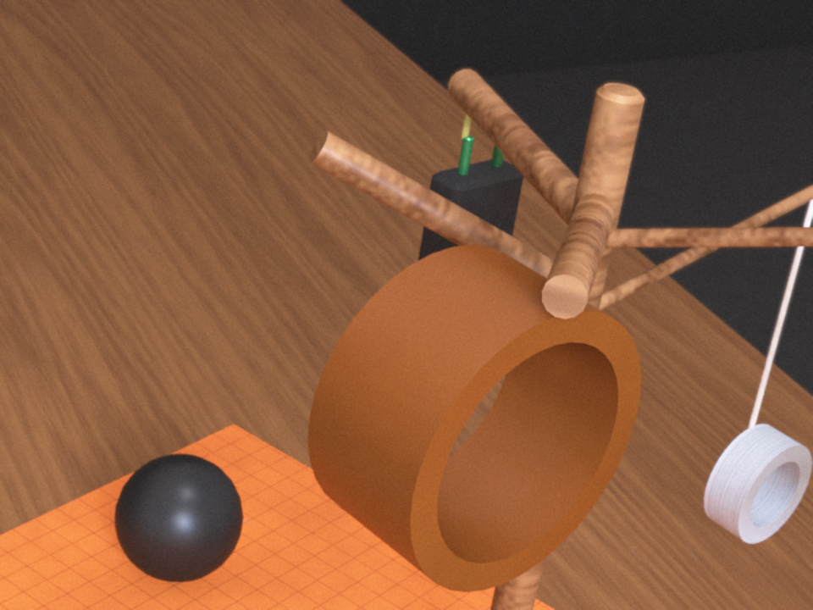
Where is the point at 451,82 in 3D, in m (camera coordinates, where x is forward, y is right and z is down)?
(0.670, 0.018, -0.086)

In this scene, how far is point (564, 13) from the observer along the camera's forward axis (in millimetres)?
3612

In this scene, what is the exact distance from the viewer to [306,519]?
32.82 inches

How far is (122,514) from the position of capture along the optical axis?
0.754 metres

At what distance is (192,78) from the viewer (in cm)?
134.0

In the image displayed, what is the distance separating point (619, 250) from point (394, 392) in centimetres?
68.6

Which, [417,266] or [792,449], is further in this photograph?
[792,449]

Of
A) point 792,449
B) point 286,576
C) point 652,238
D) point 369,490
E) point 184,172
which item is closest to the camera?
point 369,490

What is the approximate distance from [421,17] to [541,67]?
357 mm

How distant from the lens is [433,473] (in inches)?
19.54

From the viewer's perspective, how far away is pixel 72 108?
4.109 feet

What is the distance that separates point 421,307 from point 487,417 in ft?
0.281

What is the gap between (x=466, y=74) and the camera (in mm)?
668

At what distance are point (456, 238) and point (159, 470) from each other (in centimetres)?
23.0

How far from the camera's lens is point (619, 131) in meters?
0.570

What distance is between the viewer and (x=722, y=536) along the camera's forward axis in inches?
34.41

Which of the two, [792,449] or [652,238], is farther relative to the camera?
[792,449]

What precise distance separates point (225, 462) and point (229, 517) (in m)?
0.114

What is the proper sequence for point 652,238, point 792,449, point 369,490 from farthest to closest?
1. point 792,449
2. point 652,238
3. point 369,490

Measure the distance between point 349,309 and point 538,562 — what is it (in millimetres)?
492

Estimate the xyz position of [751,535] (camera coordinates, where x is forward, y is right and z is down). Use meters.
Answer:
(0.737, 0.147, 0.098)

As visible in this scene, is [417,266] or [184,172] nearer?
[417,266]

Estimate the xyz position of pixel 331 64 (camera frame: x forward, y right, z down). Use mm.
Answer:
(1413, -61, -196)
